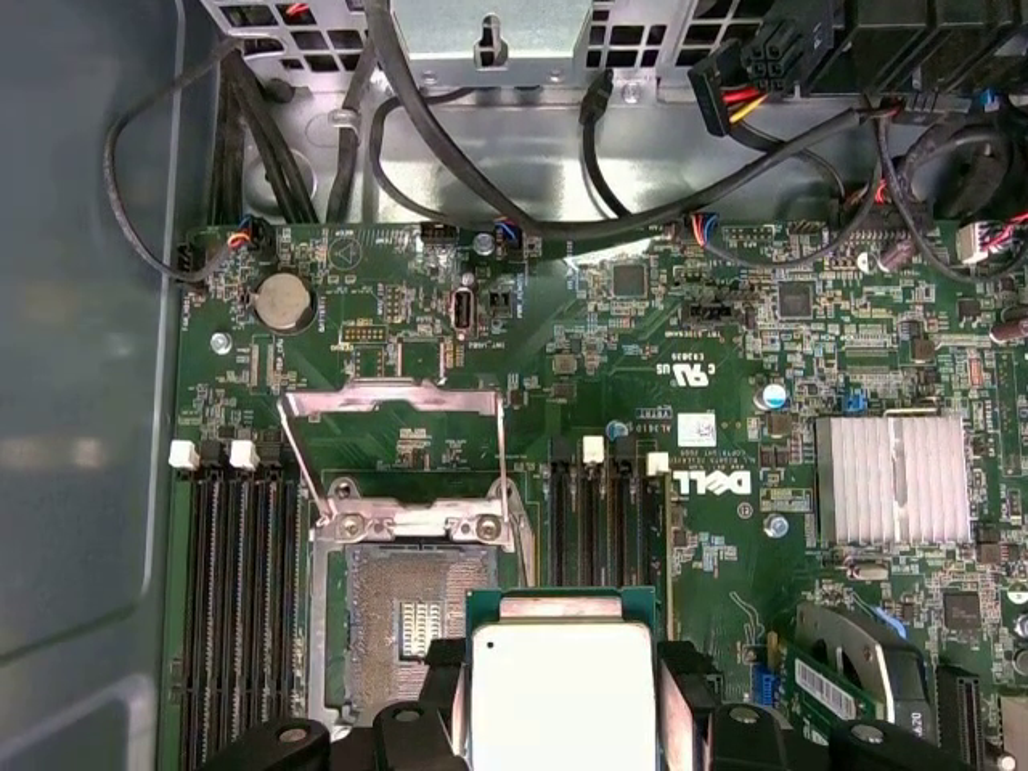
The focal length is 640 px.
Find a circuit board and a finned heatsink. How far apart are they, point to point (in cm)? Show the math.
Circuit board: pixel (644, 341), depth ≈ 22.3 cm
Finned heatsink: pixel (890, 473), depth ≈ 20.7 cm
Difference in the image plane ≈ 9.0 cm
Depth difference = 22.3 - 20.7 = 1.6 cm
Total distance = √(difference in the image plane² + depth difference²) = √(9.0² + 1.6²) = 9.1 cm
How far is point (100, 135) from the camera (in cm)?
19.0
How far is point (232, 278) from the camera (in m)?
0.230
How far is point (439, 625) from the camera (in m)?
0.213
